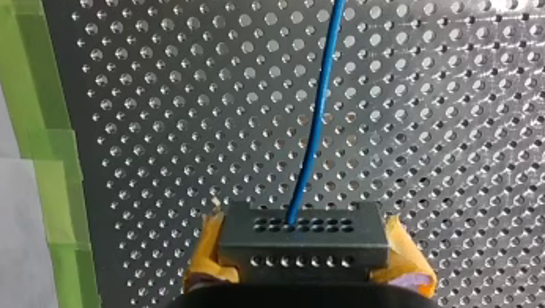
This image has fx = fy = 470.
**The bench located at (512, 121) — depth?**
Its depth is about 37.6 centimeters.

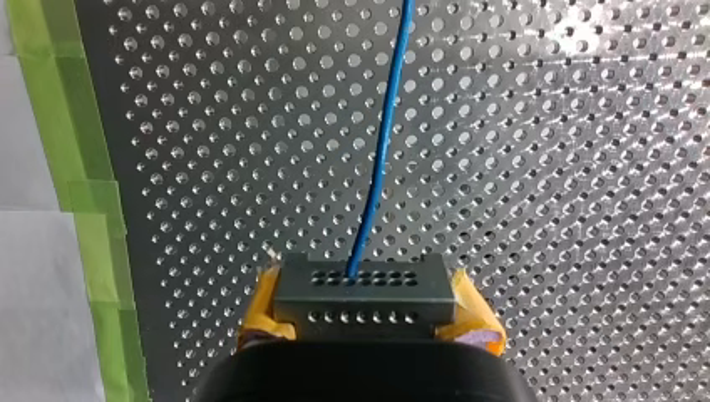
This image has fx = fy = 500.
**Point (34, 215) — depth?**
Its depth is about 41.0 centimeters.

